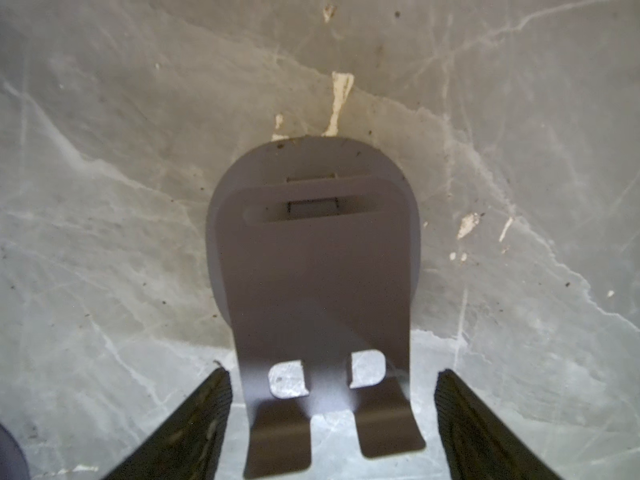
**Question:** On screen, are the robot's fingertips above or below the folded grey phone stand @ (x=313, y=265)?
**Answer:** below

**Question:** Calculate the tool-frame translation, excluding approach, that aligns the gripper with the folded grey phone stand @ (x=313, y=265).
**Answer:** left: 0.5 cm and up: 4.3 cm

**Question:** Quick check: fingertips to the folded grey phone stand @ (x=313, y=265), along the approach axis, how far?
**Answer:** 0.7 cm

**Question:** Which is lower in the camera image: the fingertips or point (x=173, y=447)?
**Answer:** point (x=173, y=447)

